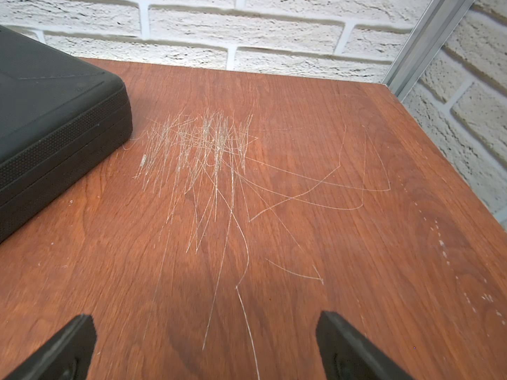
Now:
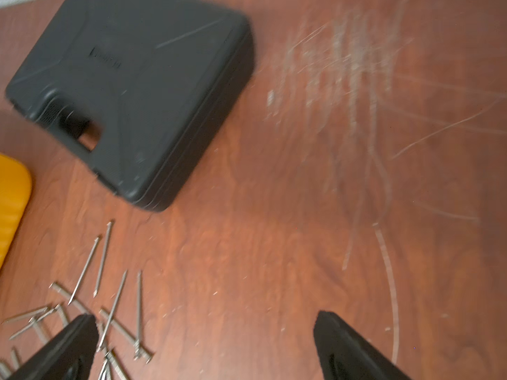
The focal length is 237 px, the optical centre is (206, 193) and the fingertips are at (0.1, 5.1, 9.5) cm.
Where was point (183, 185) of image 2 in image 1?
[9, 237]
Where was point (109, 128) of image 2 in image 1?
out of view
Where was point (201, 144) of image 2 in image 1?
[48, 187]
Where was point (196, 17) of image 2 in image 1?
[73, 68]
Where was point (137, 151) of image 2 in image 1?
out of view
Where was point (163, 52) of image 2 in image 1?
[24, 83]
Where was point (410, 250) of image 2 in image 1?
[272, 316]
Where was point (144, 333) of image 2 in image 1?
out of view
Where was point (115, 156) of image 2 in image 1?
out of view
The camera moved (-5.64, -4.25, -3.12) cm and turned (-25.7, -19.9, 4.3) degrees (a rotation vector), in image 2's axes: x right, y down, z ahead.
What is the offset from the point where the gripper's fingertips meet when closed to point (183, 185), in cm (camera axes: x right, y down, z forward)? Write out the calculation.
Same point in image 1: (9, 237)
Lens distortion: small
Without the rotation = (9, 237) rotated by (25.7, 19.9, -4.3) degrees = (119, 139)
Shift in x = 119 - 183 = -64 px
Pixels from centre = 119 - 206 = -87 px
Depth = (focal length * move right - pixels from centre * move ahead) / shift = (237 * (-5.64) - (-87) * (-3.12)) / (-64) = (-1336.68 - 271.44) / (-64) = -1608.12 / (-64) = 25.1 cm
Right of the camera = (x - centre x) * depth / focal length = (183 - 206) * 25.1 / 237 = -2.4 cm
Down from the camera = (y - centre y) * depth / focal length = (185 - 193) * 25.1 / 237 = -0.8 cm
Offset = (right, down, depth) - fingertips = (-2.4, -0.8, 25.1) - (0.1, 5.1, 9.5) = (-2.5, -5.9, 15.6) cm
Is that point where the fingertips would close? no
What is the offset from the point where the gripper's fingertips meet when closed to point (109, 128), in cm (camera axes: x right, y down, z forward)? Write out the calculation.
Same point in image 1: out of view, so can't triangulate
Depth by eye: about 21.0 cm
Right of the camera: about -8.6 cm
Down from the camera: about -5.3 cm
Offset = (right, down, depth) - fingertips = (-8.6, -5.3, 21.0) - (0.1, 5.1, 9.5) = (-8.7, -10.4, 11.5) cm
Is that point where the fingertips would close? no
